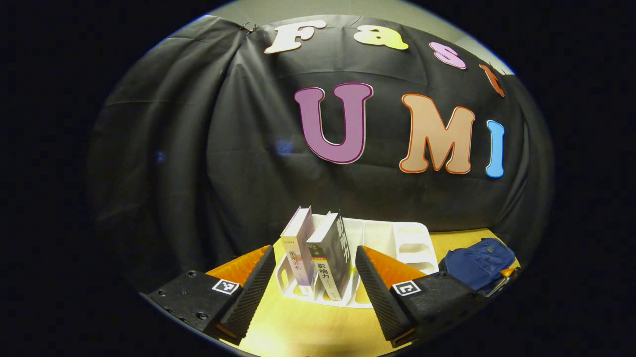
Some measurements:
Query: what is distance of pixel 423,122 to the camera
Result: Somewhere near 39.3cm.
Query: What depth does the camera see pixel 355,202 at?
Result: 59.1cm from the camera.
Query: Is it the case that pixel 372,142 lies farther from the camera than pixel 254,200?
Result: no
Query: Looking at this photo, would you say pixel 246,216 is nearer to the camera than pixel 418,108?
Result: no
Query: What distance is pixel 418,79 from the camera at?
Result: 35.0cm.
